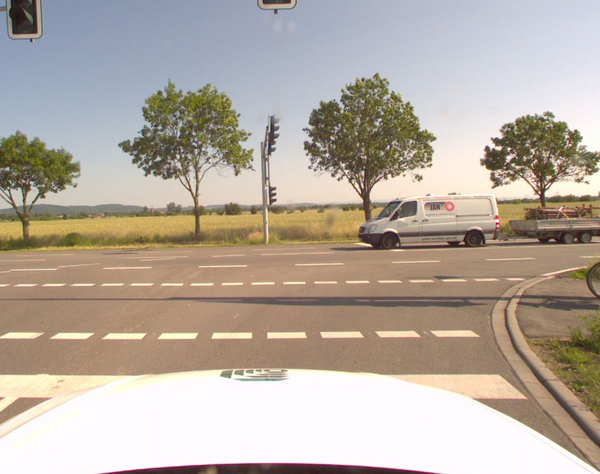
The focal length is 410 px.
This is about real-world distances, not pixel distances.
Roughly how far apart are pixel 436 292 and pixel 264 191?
17766 mm

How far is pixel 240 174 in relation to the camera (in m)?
34.2

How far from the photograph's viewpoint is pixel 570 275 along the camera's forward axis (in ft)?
33.7

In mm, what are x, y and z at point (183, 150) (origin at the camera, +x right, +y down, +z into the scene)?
(-9542, -6947, 32223)

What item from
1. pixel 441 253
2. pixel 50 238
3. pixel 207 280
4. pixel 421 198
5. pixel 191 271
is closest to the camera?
pixel 207 280

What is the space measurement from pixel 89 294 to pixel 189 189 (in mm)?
25629

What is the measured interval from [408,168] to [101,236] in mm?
24778

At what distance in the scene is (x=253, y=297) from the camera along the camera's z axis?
25.2 feet

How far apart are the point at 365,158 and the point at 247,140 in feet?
34.3

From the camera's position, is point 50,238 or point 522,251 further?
point 50,238

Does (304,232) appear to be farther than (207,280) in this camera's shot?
Yes

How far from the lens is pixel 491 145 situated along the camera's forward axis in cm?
3643

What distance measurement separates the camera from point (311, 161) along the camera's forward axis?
35.5m

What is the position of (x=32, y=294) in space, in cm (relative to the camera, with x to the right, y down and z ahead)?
(-542, 115, 781)

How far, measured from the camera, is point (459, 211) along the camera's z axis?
1877 cm

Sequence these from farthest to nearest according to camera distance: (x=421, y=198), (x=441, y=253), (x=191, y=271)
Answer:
(x=421, y=198) > (x=441, y=253) > (x=191, y=271)

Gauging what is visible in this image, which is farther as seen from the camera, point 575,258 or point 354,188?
point 354,188

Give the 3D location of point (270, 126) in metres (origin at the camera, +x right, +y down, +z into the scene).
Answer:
(-1.45, -5.11, 18.94)

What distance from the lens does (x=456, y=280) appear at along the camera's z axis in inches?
376

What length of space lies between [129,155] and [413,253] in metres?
23.4

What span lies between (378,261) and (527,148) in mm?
27846

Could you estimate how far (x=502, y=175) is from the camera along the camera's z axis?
3719 centimetres

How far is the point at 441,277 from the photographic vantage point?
32.9 feet
